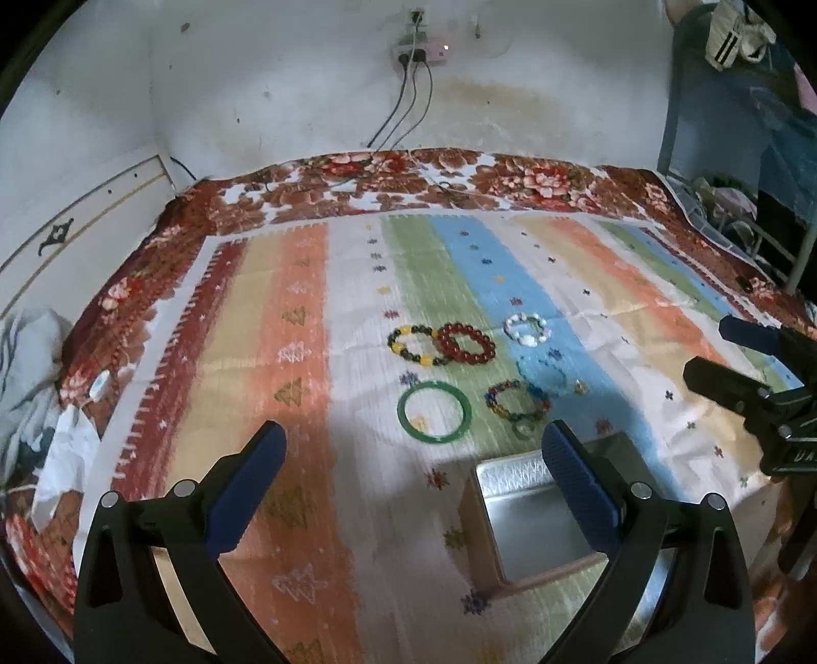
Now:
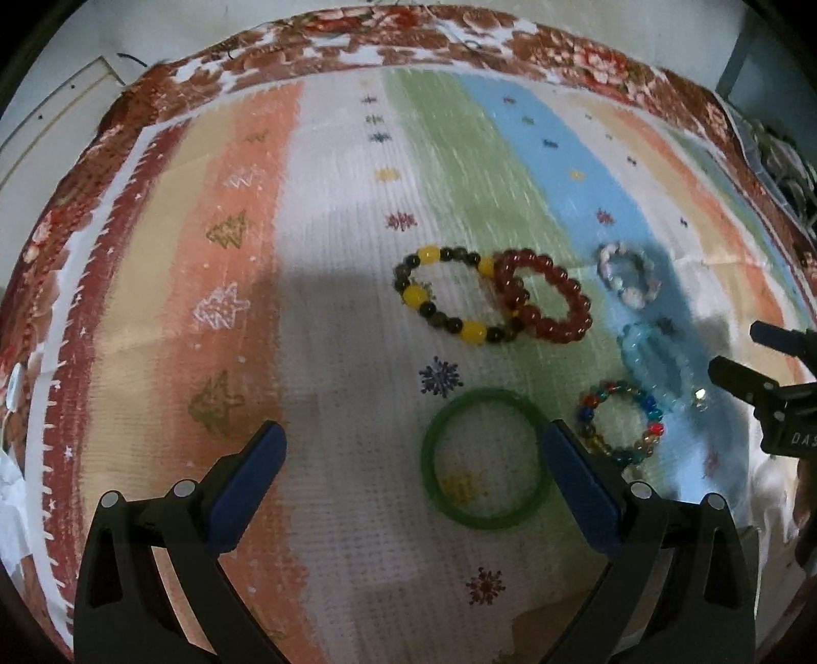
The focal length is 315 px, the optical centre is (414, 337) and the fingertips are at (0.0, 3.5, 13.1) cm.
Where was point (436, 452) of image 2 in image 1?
[406, 408]
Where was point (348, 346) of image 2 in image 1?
[364, 368]
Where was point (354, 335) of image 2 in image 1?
[367, 364]
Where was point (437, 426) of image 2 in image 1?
[406, 397]
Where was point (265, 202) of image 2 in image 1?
[316, 302]
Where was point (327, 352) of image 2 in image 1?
[354, 371]
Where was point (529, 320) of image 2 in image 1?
[456, 355]
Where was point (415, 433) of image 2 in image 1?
[396, 400]
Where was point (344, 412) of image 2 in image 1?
[362, 394]
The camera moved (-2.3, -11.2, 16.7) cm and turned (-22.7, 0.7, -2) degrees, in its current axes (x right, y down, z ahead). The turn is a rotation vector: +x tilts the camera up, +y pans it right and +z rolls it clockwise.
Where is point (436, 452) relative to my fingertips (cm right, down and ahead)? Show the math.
Same point in image 1: (406, 408)
Lens distortion: small
With the camera's turn undone = (406, 408) rotated by (22.7, -0.7, 2) degrees = (402, 281)
Shift in y = 281 - 452 = -171 px
Pixels from centre = 281 - 337 = -56 px
Depth = (focal length * move down - pixels from centre * move ahead) / shift = (315 * (-11.2) - (-56) * 16.7) / (-171) = (-3528 - (-935.2)) / (-171) = -2592.8 / (-171) = 15.2 cm
Right of the camera ~ 1.2 cm
Down from the camera ~ 5.9 cm
From the fingertips = (right, down, depth) - fingertips = (1.2, 5.9, 15.2) - (0.0, 3.5, 13.1) = (1.2, 2.4, 2.1) cm
Between the fingers? no
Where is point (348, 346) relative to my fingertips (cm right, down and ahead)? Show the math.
Same point in image 1: (364, 368)
Lens distortion: small
With the camera's turn undone = (364, 368) rotated by (22.7, -0.7, 2) degrees = (359, 238)
Shift in y = 238 - 346 = -108 px
Pixels from centre = 238 - 337 = -99 px
Depth = (focal length * move down - pixels from centre * move ahead) / shift = (315 * (-11.2) - (-99) * 16.7) / (-108) = (-3528 - (-1653.3)) / (-108) = -1874.7 / (-108) = 17.4 cm
Right of the camera = (x - centre x) * depth / focal length = (348 - 414) * 17.4 / 315 = -3.6 cm
Down from the camera = (y - centre y) * depth / focal length = (346 - 337) * 17.4 / 315 = 0.5 cm
From the fingertips = (right, down, depth) - fingertips = (-3.6, 0.5, 17.4) - (0.0, 3.5, 13.1) = (-3.6, -3.0, 4.3) cm
Between the fingers? no
